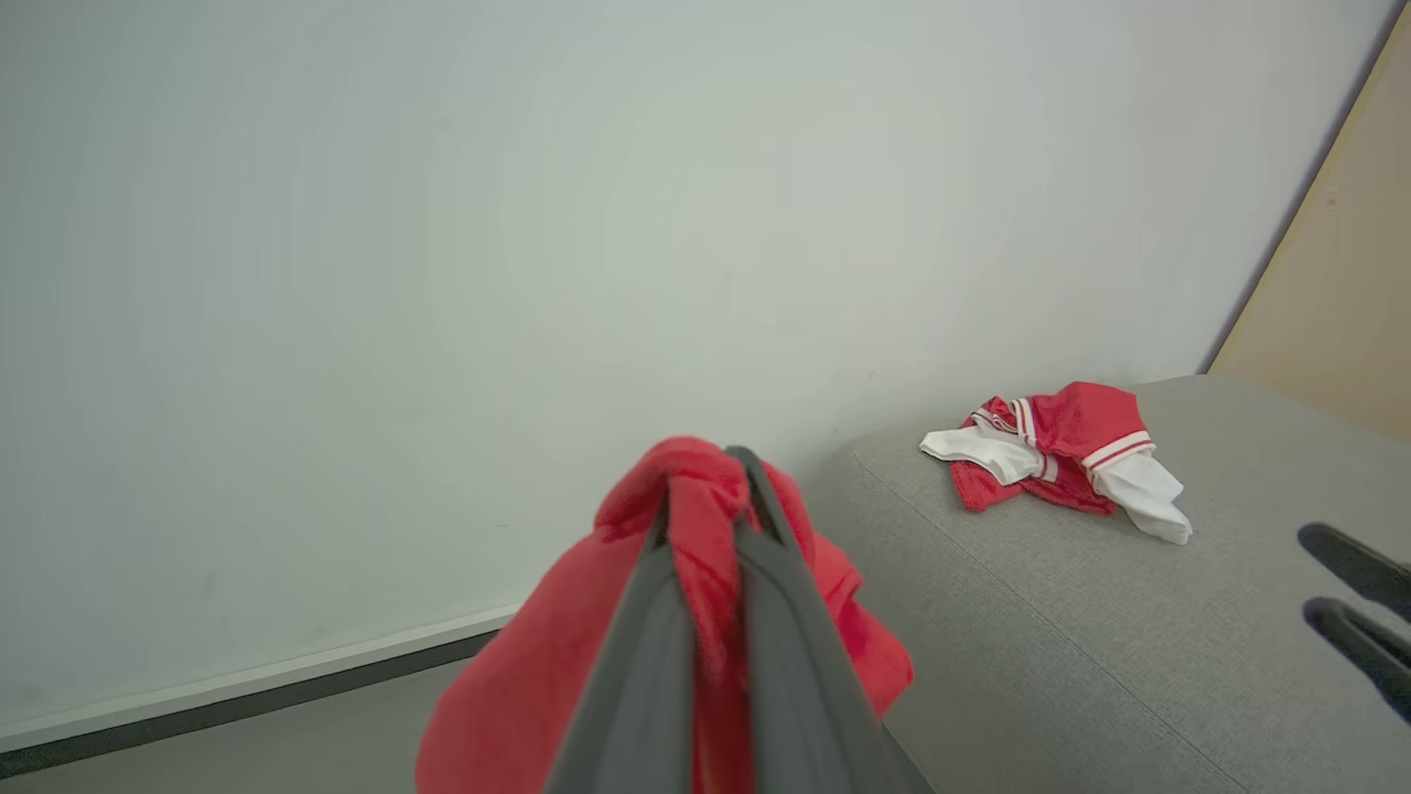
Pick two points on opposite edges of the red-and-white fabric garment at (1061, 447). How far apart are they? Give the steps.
Real size: about 12.5 cm
Opposite edges: (1053, 502), (1072, 384)
Size in pixels = sqrt((1072 - 1053)^2 + (502 - 384)^2) = 120 px
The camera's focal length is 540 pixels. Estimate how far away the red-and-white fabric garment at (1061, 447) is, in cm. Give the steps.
Depth = focal length * real size / size in pixels = 540 * 12.5 / 120 = 56.2 cm
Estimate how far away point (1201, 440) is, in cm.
66.1
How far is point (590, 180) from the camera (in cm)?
49.8
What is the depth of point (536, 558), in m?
0.68
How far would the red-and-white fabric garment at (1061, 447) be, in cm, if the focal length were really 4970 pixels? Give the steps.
Depth = focal length * real size / size in pixels = 4970 * 12.5 / 120 = 517.7 cm
